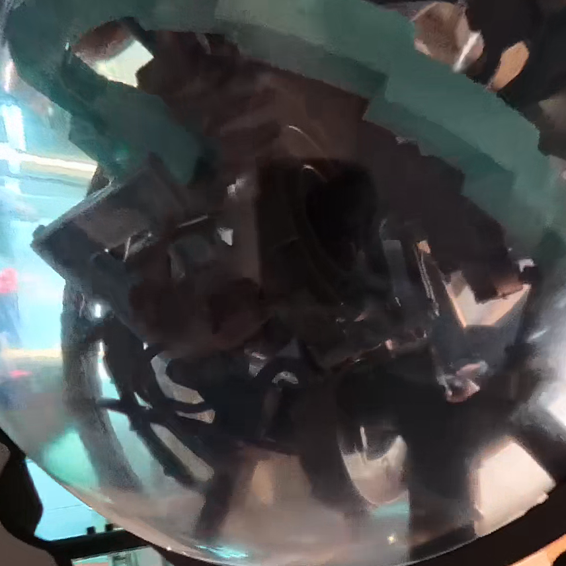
Operator: Tell me the distance from the viewpoint to pixel x=498, y=396. Give it in mm. Answer in a sentence.
Robot: The z-distance from the camera to pixel x=498, y=396 is 73 mm.
Operator: Depth estimate for pixel x=232, y=537, please. Give it in mm. Answer in a sentence.
Robot: Along the camera's viewing axis, pixel x=232, y=537 is 81 mm out.
Operator: Depth of pixel x=129, y=380 from the viewer? Give it in mm. Answer in a sentence.
Robot: Pixel x=129, y=380 sits 81 mm from the camera.
Operator: how far away is pixel x=172, y=210 from the camera in this shot
Give it in mm. Answer in a sentence.
Robot: The range from the camera to pixel x=172, y=210 is 77 mm.
Operator: For this image, determine the depth of pixel x=363, y=550. Give it in mm. Answer in a sentence.
Robot: The picture puts pixel x=363, y=550 at a depth of 79 mm.
